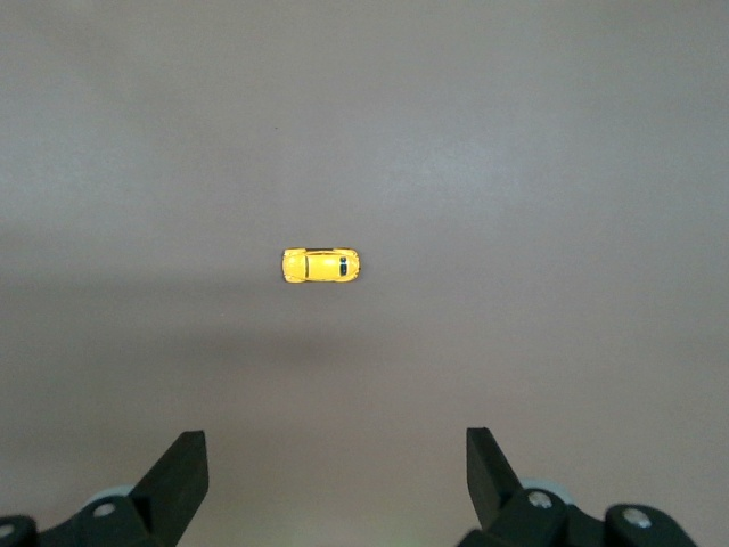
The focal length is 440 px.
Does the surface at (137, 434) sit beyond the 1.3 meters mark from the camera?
no
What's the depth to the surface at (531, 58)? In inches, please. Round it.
23 inches
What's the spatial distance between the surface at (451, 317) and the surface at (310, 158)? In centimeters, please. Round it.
30 centimeters
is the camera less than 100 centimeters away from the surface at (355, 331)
yes
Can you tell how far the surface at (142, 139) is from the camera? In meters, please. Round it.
0.61 meters
